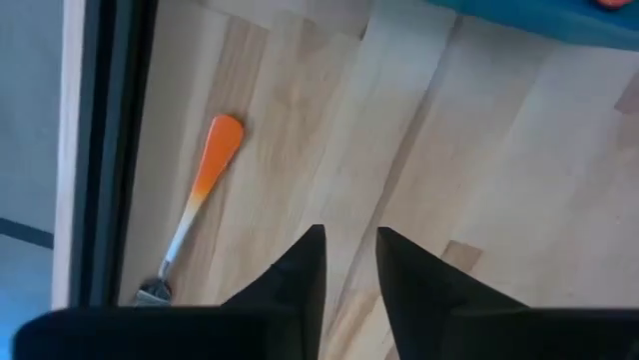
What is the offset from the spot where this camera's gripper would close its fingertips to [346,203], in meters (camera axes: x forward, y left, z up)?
(0.073, -0.004, 0.008)

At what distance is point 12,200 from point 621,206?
1596mm

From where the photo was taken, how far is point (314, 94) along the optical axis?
16.2 cm

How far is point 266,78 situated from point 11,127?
132.6 centimetres

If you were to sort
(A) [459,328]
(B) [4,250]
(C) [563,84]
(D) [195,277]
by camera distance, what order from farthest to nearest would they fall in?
(B) [4,250] → (D) [195,277] → (C) [563,84] → (A) [459,328]

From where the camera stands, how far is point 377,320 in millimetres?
213

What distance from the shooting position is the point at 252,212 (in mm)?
186

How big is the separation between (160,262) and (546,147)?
0.760 feet

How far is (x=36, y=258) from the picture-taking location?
1.23 m

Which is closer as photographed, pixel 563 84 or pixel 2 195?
pixel 563 84

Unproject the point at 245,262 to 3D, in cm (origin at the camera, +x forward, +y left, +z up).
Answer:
(19.8, 4.7, -4.9)

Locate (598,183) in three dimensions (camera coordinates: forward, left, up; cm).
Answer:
(17.6, -15.2, 0.0)

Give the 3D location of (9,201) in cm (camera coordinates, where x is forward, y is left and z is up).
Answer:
(114.2, 111.6, -6.6)

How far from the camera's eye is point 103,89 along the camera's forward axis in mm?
147

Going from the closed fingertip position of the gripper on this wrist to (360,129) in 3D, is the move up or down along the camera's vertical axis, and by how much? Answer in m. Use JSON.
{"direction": "up", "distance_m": 0.047}

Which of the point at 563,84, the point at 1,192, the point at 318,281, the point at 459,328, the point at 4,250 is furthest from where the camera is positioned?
the point at 4,250

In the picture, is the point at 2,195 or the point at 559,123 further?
the point at 2,195

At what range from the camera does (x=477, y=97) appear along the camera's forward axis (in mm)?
161

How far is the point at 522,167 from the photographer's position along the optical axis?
174 millimetres

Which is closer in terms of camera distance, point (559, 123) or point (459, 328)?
point (459, 328)

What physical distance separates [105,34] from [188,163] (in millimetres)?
69

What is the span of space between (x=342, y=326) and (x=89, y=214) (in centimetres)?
16.4

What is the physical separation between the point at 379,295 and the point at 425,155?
9.4 cm

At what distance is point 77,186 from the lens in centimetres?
16.5

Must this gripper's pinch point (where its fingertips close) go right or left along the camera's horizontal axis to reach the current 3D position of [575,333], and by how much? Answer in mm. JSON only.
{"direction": "right", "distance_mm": 18}

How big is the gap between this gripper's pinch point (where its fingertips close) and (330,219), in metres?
0.08

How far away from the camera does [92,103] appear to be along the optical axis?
0.15m
